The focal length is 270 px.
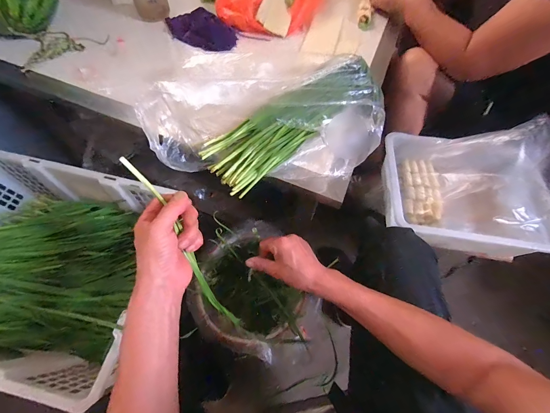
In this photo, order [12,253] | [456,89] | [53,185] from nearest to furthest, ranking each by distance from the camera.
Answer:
1. [12,253]
2. [53,185]
3. [456,89]

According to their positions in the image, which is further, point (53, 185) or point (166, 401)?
point (53, 185)

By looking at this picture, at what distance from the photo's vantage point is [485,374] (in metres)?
0.310

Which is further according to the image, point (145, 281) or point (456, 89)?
point (456, 89)

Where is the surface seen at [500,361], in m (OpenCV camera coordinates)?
(0.258, 0.177, 0.310)

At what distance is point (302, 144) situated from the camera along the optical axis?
0.471 metres

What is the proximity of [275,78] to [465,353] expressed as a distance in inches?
20.01

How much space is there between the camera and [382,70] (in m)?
0.601

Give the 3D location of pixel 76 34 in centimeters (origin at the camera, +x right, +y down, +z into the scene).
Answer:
(-43.8, -37.9, 59.8)

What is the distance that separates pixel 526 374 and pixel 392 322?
0.139 m

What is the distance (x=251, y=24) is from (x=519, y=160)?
2.158 ft

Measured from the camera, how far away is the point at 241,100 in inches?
17.75

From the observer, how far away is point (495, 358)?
315 mm

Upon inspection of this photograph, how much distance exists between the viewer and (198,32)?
0.609 m

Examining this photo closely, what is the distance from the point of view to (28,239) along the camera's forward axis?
0.527 m

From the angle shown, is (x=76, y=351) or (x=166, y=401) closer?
(x=166, y=401)

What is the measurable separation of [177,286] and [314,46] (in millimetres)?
584

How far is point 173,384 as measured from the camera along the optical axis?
0.294 m

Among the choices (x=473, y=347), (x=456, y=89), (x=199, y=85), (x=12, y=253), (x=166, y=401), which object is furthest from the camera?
(x=456, y=89)

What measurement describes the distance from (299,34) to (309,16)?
49mm

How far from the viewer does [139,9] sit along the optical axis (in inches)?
23.95

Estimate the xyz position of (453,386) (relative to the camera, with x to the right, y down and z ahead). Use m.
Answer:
(0.216, 0.219, 0.330)

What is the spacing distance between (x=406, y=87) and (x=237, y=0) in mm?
460
